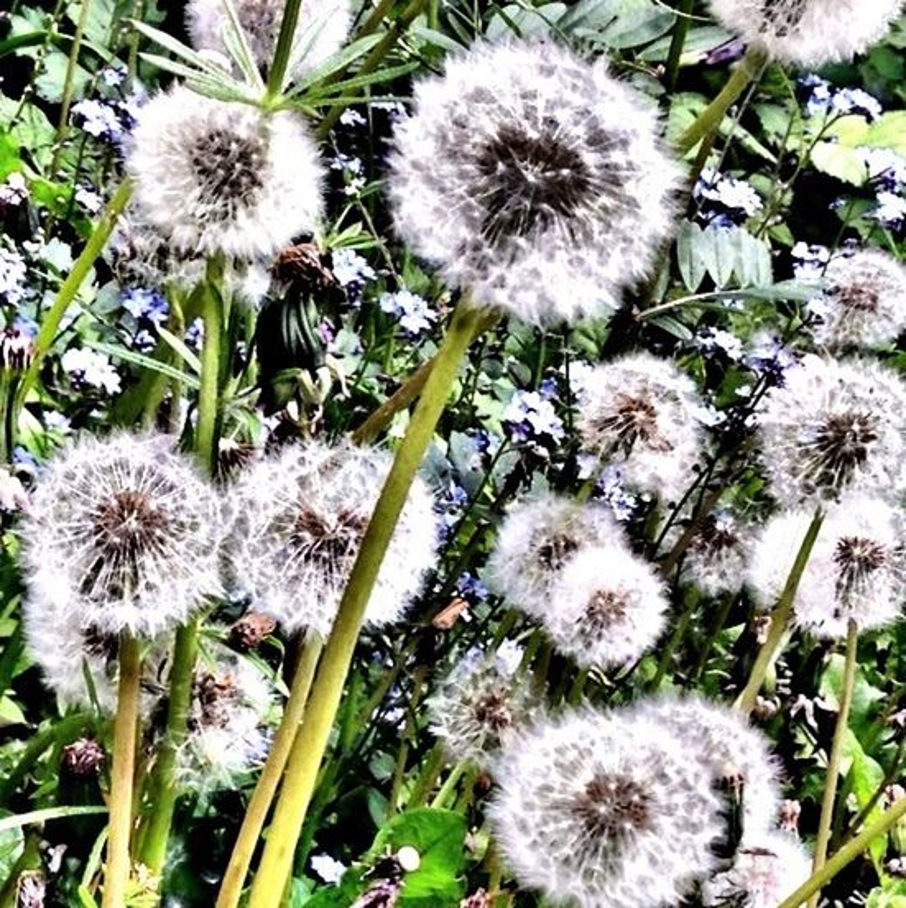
how wide the fluffy seed ball at pixel (x=533, y=180) is (inches)? 2.0 in.
What's the straight distance from the fluffy seed ball at pixel (x=533, y=180) over to the thick green stalk at pixel (x=352, y=617) (inches)? 3.3 in.
Checking: how far is the fluffy seed ball at pixel (x=533, y=180) from my camera right now (inches)? 18.1 in.
Tell me how far into the scene the thick green stalk at pixel (x=352, y=617) sits, measured from the camera. (in inches) 18.1 in.
How far from the camera would you say the dandelion stem at pixel (x=836, y=760) is (inches)? 25.9 in.
